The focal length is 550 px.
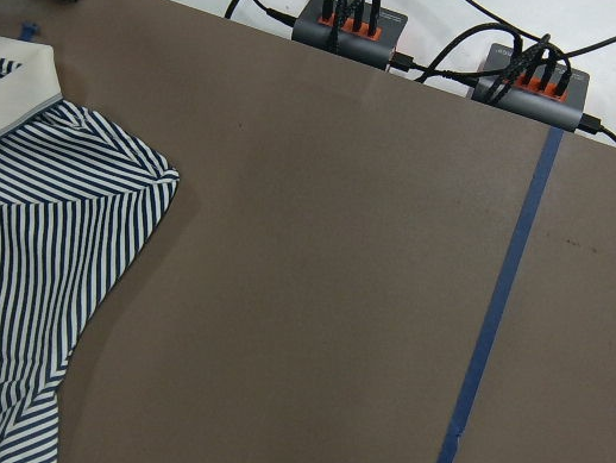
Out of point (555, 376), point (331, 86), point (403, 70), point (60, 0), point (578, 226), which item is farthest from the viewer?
point (403, 70)

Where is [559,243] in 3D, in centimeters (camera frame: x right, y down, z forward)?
(17.2, 0.8, 37.0)

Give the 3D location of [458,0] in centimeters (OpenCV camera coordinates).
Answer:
(14.9, -22.8, 53.8)

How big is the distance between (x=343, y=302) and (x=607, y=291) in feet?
0.582

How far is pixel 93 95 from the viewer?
422mm

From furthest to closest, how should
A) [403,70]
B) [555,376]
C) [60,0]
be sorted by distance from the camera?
[403,70], [60,0], [555,376]

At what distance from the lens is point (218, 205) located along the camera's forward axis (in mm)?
394

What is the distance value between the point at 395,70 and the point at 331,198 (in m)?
0.194

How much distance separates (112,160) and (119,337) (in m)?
0.127

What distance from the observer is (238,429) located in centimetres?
35.5

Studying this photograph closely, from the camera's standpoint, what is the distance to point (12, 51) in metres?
0.422

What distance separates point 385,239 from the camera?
37.9cm

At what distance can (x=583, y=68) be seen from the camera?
50.9 centimetres

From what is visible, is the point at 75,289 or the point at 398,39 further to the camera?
the point at 398,39

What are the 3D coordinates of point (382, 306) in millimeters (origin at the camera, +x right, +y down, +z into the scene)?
(50, 50, 368)

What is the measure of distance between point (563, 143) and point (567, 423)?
19.1 cm

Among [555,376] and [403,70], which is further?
[403,70]

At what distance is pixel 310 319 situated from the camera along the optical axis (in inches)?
14.54

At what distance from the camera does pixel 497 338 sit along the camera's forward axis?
35.8 centimetres

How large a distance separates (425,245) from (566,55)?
20.0 cm

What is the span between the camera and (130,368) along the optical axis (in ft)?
1.217

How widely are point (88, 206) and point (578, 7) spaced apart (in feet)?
1.587

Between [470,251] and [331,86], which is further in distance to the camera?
[331,86]
